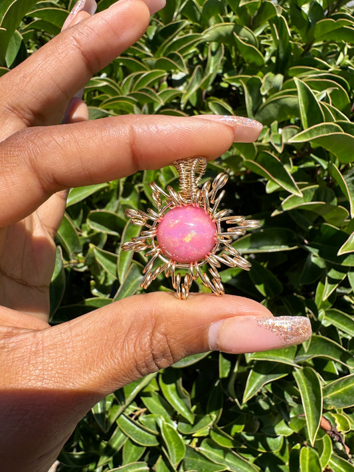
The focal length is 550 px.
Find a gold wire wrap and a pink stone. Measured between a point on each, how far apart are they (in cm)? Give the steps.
Gold wire wrap: at (210, 207), depth ≈ 18.7 cm
Pink stone: at (186, 234), depth ≈ 17.1 cm
Difference in the image plane ≈ 1.2 cm
Depth difference = 18.7 - 17.1 = 1.6 cm
Total distance = √(difference in the image plane² + depth difference²) = √(1.2² + 1.6²) = 2.0 cm
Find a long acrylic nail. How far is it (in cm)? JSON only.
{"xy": [258, 332], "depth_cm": 16.0}
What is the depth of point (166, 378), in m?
0.235
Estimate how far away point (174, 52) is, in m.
0.246
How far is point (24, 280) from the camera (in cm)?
21.4
